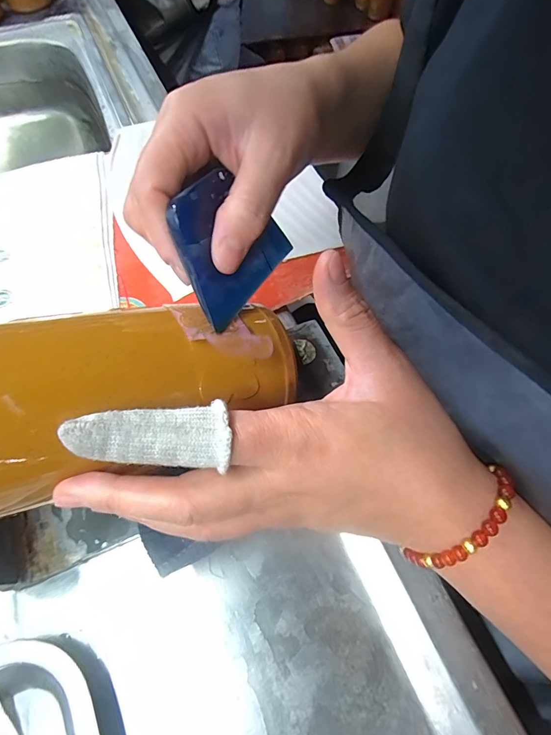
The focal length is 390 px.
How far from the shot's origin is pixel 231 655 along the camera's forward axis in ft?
0.73

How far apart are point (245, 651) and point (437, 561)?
128mm

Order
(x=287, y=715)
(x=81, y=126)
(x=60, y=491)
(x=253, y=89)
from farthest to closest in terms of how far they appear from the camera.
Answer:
(x=81, y=126) → (x=287, y=715) → (x=253, y=89) → (x=60, y=491)

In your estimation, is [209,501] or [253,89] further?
[253,89]

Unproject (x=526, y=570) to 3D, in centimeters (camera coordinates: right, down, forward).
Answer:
(10.2, 8.3, 16.3)

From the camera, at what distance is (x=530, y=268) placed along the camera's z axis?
159 mm

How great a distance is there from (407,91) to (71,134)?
1.744ft

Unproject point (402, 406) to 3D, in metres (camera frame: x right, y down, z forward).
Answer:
(0.053, 0.017, 0.165)

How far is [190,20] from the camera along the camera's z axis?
81.9 cm

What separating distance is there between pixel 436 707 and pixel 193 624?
141 millimetres

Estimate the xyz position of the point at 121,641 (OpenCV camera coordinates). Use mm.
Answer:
(-91, 161, 226)

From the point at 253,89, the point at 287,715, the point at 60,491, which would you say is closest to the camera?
the point at 60,491

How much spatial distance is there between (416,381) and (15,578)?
0.24m

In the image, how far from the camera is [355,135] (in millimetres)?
289

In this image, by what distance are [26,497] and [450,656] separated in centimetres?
23.8

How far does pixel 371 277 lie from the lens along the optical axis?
0.774 feet

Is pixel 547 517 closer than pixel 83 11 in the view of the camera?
Yes

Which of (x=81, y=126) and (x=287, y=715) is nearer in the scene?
(x=287, y=715)

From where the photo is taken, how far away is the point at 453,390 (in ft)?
0.60

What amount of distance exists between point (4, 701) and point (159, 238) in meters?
0.26

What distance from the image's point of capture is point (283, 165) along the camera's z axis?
180 millimetres

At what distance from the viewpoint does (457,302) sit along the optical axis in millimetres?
176

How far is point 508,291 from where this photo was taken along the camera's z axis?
162 mm
